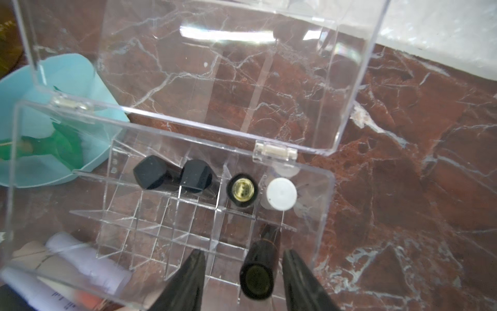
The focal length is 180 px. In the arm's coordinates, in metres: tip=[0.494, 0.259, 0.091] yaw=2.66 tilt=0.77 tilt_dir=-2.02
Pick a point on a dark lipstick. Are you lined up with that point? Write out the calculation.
Dark lipstick: pixel (257, 274)
Going straight down, the gripper lands at: (243, 255)
Offset right in the image ≈ 0.007 m
Offset up in the image ≈ -0.007 m
Image right, in the arm's axes = (cos(yaw), sin(yaw)) = (cos(2.66), sin(2.66)) = (-0.886, 0.463)
Image up, in the arm's axes = (-sin(yaw), cos(yaw)) = (-0.463, -0.886)
Move = offset right × image right + offset up × image up = 0.007 × (-0.886, 0.463) + (-0.007) × (-0.463, -0.886) = (-0.003, 0.009) m
Target = tip + move = (0.494, 0.259) + (-0.003, 0.009) = (0.491, 0.268) m
Length of the move = √((-0.003)² + 0.009²) = 0.009 m
Lined up (within 0.02 m)? 0.009 < 0.02, so yes
